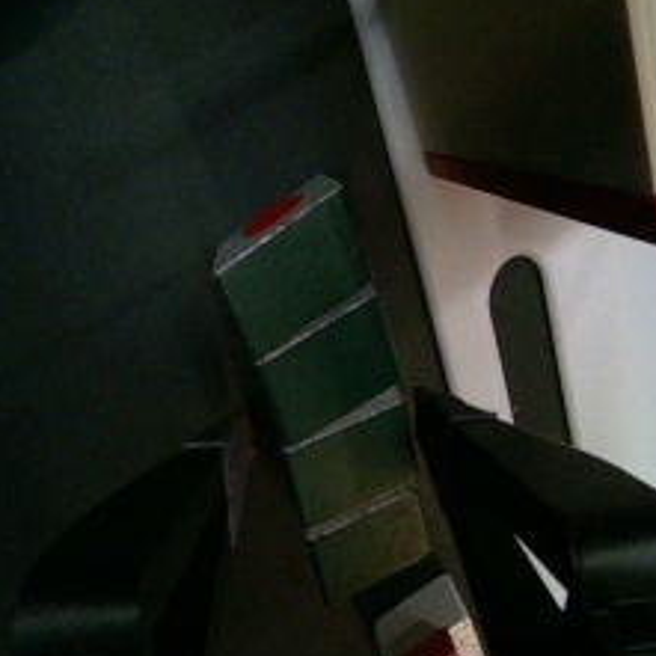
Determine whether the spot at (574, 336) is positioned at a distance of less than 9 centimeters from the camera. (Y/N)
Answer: N
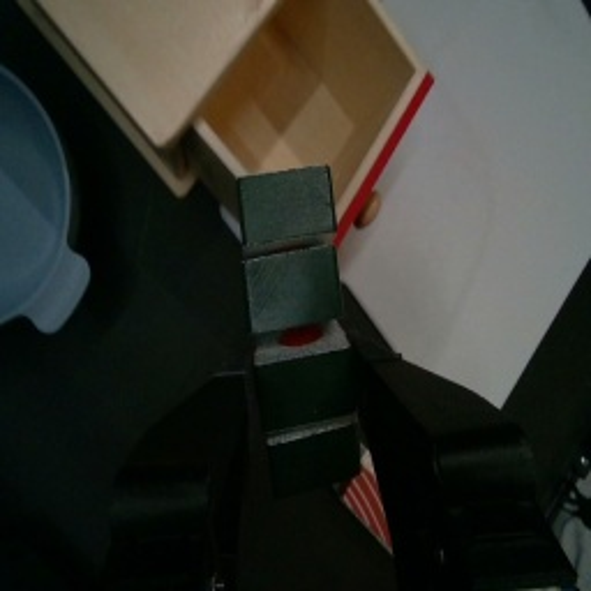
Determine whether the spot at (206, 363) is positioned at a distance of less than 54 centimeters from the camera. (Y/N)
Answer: Y
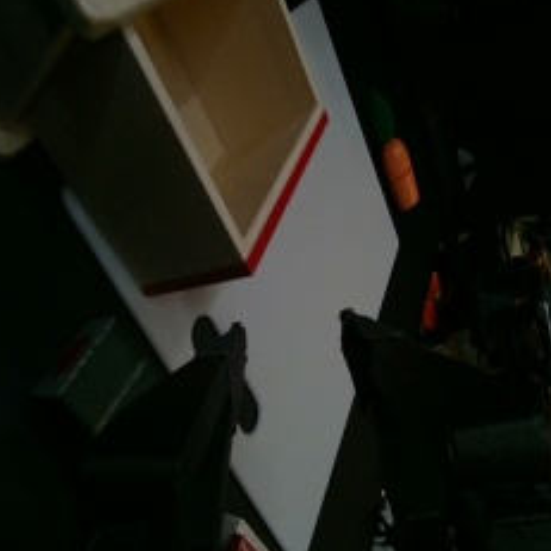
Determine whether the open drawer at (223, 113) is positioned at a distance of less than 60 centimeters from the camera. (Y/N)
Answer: Y
